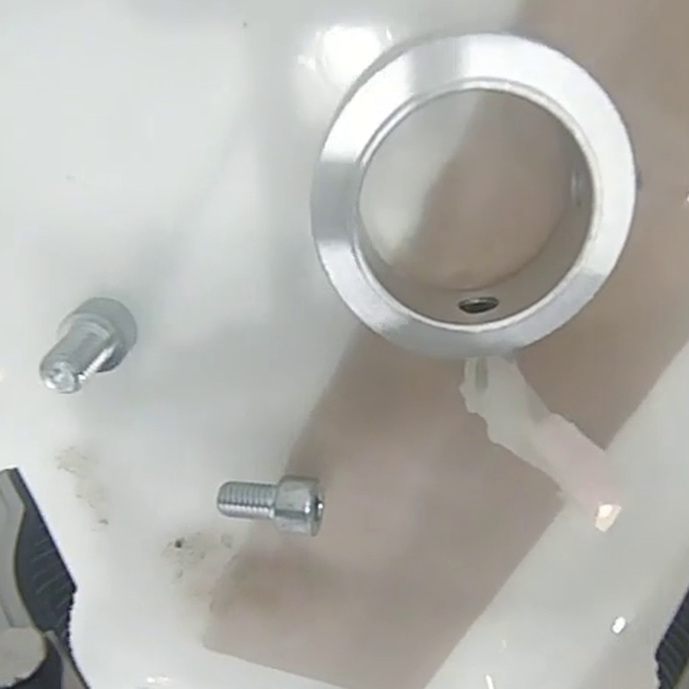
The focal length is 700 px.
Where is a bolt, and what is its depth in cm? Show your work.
Location: (272, 500)
Edges: (217, 506), (323, 506)
Span in the image = 323 - 217 = 106 px
Actual span ~ 2.4 cm
Distance from the camera = focal length * actual span / span in the image = 700 * 2.4 / 106 = 15.8 cm
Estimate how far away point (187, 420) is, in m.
0.144
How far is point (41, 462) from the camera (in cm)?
14.8
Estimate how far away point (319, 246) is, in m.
0.116
